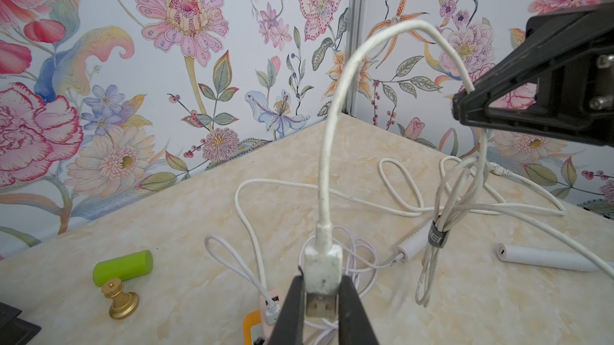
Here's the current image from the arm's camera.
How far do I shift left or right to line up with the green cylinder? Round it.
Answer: Left by 10in.
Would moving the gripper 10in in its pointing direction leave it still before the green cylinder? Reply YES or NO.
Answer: NO.
